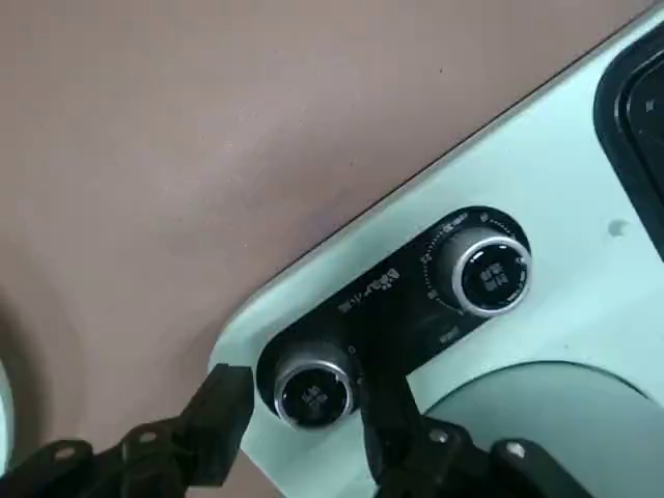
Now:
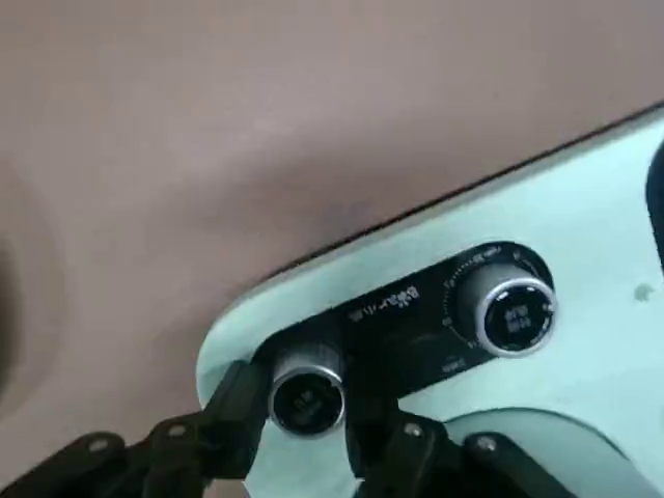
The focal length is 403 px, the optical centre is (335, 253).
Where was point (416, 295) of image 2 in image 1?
[397, 275]
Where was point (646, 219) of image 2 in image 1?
[604, 158]
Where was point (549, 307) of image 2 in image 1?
[521, 260]
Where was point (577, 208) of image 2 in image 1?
[533, 160]
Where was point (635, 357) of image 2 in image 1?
[625, 291]
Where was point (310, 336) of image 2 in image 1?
[307, 334]
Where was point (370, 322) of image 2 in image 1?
[361, 309]
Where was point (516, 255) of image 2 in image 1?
[483, 217]
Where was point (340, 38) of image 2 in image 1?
[282, 51]
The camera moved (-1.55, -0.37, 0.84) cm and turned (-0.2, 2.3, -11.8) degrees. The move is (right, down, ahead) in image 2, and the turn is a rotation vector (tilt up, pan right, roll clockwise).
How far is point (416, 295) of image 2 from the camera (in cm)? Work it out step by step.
Match in image 1: (397, 275)
Lens distortion: small
Corrected for the turn = (397, 275) rotated by (0.2, -2.3, 11.8) degrees = (375, 284)
Parallax in x = 375 - 416 = -41 px
Pixels from centre = 375 - 335 = 40 px
Depth = (focal length * move right - pixels from centre * move ahead) / parallax = (403 * (-1.55) - 40 * 0.84) / (-41) = (-624.65 - 33.6) / (-41) = -658.25 / (-41) = 16.1 cm
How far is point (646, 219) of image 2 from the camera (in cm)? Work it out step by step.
Match in image 1: (604, 158)
Lens distortion: small
Corrected for the turn = (604, 158) rotated by (0.2, -2.3, 11.8) degrees = (595, 213)
Parallax in x = 595 - 646 = -51 px
Pixels from centre = 595 - 335 = 260 px
Depth = (focal length * move right - pixels from centre * move ahead) / parallax = (403 * (-1.55) - 260 * 0.84) / (-51) = (-624.65 - 218.4) / (-51) = -843.05 / (-51) = 16.5 cm
